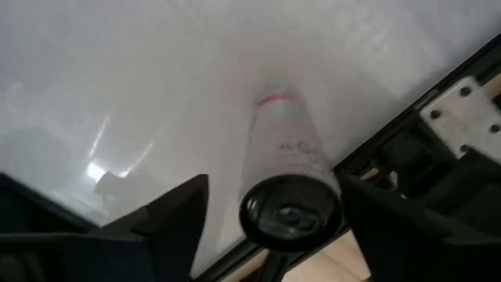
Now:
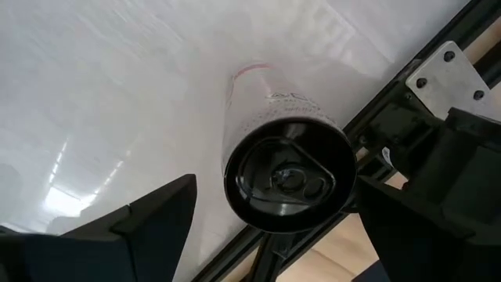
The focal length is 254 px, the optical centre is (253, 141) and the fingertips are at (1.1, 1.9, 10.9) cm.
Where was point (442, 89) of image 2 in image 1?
[457, 122]
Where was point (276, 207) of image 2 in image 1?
[278, 232]
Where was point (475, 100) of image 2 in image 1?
[491, 133]
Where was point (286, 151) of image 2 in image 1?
[289, 196]
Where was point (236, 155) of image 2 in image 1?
[249, 193]
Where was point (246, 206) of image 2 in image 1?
[254, 228]
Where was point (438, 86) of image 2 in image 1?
[453, 118]
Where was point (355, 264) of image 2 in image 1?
[361, 269]
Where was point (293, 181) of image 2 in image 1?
[292, 217]
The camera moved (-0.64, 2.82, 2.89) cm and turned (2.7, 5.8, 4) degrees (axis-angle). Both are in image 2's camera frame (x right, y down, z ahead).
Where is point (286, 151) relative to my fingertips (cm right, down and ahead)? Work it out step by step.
Match in image 1: (289, 196)
Lens distortion: small
With the camera's turn undone = (289, 196) rotated by (-2.7, -5.8, -4) degrees = (267, 206)
Disparity in y = 206 - 151 = 55 px
Pixels from centre = 206 - 141 = 65 px
Depth = (focal length * move down - pixels from centre * move ahead) / disparity = (254 * 2.82 - 65 * 2.89) / 55 = (716.28 - 187.85) / 55 = 528.43 / 55 = 9.6 cm
Right of the camera = (x - centre x) * depth / focal length = (286 - 253) * 9.6 / 254 = 1.2 cm
Down from the camera = (y - centre y) * depth / focal length = (151 - 141) * 9.6 / 254 = 0.4 cm
From the fingertips = (right, down, depth) - fingertips = (1.2, 0.4, 9.6) - (1.1, 1.9, 10.9) = (0.1, -1.5, -1.3) cm
Is that point where the fingertips would close? no
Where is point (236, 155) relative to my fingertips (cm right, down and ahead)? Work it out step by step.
Match in image 1: (249, 193)
Lens distortion: small
With the camera's turn undone = (249, 193) rotated by (-2.7, -5.8, -4) degrees = (227, 207)
Disparity in y = 207 - 155 = 52 px
Pixels from centre = 207 - 141 = 66 px
Depth = (focal length * move down - pixels from centre * move ahead) / disparity = (254 * 2.82 - 66 * 2.89) / 52 = (716.28 - 190.74) / 52 = 525.54 / 52 = 10.1 cm
Right of the camera = (x - centre x) * depth / focal length = (236 - 253) * 10.1 / 254 = -0.7 cm
Down from the camera = (y - centre y) * depth / focal length = (155 - 141) * 10.1 / 254 = 0.6 cm
From the fingertips = (right, down, depth) - fingertips = (-0.7, 0.6, 10.1) - (1.1, 1.9, 10.9) = (-1.8, -1.3, -0.8) cm
Is that point where the fingertips would close? maybe
